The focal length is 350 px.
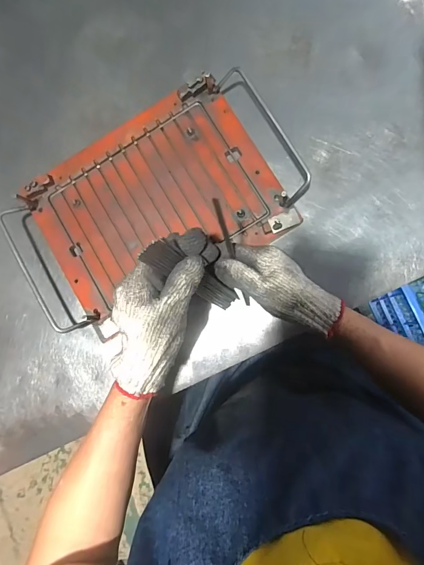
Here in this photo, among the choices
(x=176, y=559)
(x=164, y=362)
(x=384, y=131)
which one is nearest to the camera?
(x=176, y=559)

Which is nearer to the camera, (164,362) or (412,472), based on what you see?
(412,472)

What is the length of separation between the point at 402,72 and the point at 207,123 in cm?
26.6

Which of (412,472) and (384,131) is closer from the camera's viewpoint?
(412,472)

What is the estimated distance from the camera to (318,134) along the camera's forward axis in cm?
46.8

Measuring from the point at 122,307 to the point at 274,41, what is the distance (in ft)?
1.426

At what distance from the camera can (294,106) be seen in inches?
18.77

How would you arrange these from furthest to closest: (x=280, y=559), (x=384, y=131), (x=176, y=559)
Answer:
(x=384, y=131) > (x=176, y=559) > (x=280, y=559)

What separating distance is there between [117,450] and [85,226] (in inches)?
11.65

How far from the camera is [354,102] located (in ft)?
1.540

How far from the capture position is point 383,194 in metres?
0.443

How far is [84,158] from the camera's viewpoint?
0.498m

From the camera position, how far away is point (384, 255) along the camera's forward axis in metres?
0.436

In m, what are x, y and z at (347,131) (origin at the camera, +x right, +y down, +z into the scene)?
(0.181, -0.201, 0.464)

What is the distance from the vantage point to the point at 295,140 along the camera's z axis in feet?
1.535

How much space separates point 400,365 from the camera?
330 mm

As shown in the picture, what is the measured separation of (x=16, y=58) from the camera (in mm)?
532

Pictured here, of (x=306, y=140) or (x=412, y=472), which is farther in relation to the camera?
(x=306, y=140)

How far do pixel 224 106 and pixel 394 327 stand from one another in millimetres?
803

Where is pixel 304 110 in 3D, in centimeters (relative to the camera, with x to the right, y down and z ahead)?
(12.5, -23.2, 47.6)

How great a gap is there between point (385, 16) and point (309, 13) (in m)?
0.103

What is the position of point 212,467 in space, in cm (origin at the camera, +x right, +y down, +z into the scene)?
(0.0, 15.3, 28.3)

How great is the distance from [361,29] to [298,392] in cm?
49.3
